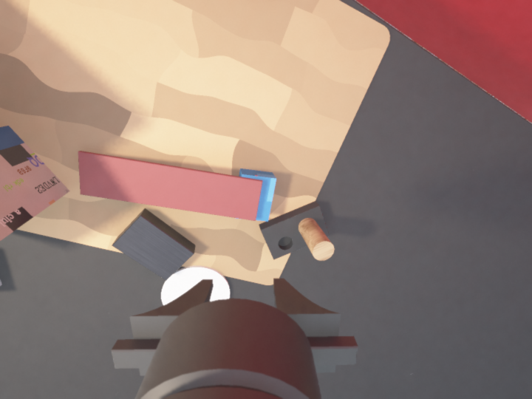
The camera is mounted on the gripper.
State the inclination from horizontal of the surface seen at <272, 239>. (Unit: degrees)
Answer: 0 deg
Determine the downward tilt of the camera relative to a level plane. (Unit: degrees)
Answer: 67 deg
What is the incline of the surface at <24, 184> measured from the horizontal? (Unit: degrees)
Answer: 90 deg
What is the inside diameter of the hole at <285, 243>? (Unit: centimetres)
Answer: 2 cm
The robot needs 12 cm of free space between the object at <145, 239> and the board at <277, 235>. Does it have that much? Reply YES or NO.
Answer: NO
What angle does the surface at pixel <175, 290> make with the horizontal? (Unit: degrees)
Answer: 0 deg
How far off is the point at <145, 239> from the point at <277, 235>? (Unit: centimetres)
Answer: 15 cm
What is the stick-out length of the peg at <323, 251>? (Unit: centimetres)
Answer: 6 cm
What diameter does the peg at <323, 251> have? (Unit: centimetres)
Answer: 2 cm
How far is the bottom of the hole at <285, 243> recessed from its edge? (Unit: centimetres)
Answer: 1 cm
